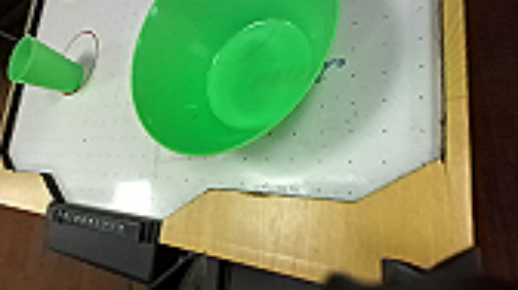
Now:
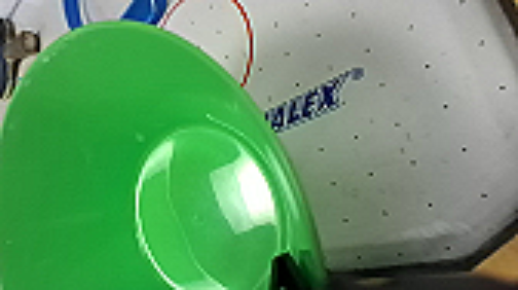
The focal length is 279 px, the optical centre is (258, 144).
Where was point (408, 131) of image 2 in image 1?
[357, 109]
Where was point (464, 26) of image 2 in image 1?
[415, 53]
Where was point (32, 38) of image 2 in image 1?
out of view
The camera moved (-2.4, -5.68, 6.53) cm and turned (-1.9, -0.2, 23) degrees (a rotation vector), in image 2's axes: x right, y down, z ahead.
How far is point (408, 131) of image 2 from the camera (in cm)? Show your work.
Match in image 1: (357, 109)
Lens distortion: small
Without the rotation = (357, 109) rotated by (1.9, 0.2, -23) degrees = (335, 63)
Shift in x = 335 - 408 = -73 px
Pixels from centre = 335 - 258 = 77 px
Depth = (focal length × move right - pixels from centre × move ahead) / shift = (279 × (-2.4) - 77 × 6.53) / (-73) = (-669.6 - 502.81) / (-73) = -1172.41 / (-73) = 16.1 cm
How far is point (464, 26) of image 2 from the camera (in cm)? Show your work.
Match in image 1: (415, 53)
Lens distortion: small
Without the rotation = (415, 53) rotated by (1.9, 0.2, -23) degrees = (368, -13)
Shift in x = 368 - 464 = -96 px
Pixels from centre = 368 - 258 = 110 px
Depth = (focal length × move right - pixels from centre × move ahead) / shift = (279 × (-2.4) - 110 × 6.53) / (-96) = (-669.6 - 718.3) / (-96) = -1387.9 / (-96) = 14.5 cm
